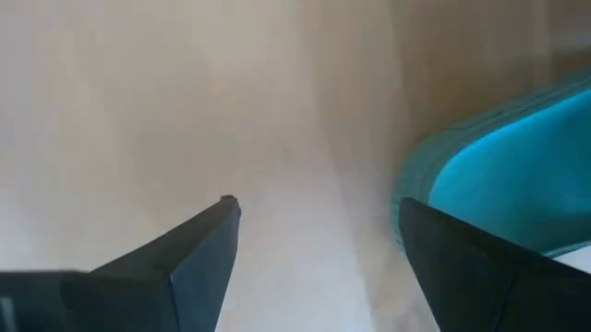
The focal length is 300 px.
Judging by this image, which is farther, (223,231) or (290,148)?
(290,148)

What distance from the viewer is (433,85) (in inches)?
6.28

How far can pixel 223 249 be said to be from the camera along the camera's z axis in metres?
0.087

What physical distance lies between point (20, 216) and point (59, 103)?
5.3cm

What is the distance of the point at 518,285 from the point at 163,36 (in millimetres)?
145

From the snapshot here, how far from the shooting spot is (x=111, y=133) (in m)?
0.132

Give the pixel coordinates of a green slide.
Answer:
(503, 171)

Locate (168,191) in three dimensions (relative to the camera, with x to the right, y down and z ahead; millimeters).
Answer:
(-60, 13, 142)

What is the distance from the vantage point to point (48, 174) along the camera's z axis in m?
0.130

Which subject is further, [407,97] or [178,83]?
[407,97]

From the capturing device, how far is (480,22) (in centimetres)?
15.8

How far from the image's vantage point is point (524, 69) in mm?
170

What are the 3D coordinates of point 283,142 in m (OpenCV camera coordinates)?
(-0.006, -0.011, 0.149)

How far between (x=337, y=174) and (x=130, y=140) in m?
0.100

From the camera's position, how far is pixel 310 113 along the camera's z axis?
0.489 feet

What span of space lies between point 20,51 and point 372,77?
15.2 centimetres

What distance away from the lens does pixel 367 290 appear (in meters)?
0.178

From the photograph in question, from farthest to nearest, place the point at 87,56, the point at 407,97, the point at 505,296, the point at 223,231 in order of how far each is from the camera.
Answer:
the point at 407,97, the point at 87,56, the point at 223,231, the point at 505,296
